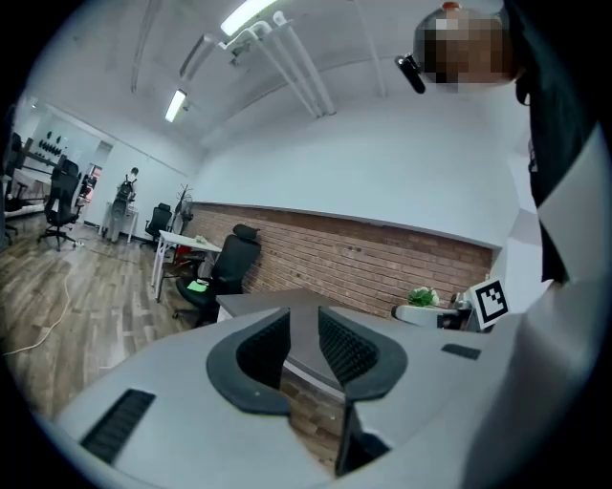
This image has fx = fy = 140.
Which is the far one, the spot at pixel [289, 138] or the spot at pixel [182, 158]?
the spot at pixel [182, 158]

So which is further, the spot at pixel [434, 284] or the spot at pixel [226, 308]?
the spot at pixel [434, 284]

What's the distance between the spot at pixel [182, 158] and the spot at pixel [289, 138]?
3.50 m

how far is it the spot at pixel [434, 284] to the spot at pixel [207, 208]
3.64 m

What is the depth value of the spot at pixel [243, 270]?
1.39 m

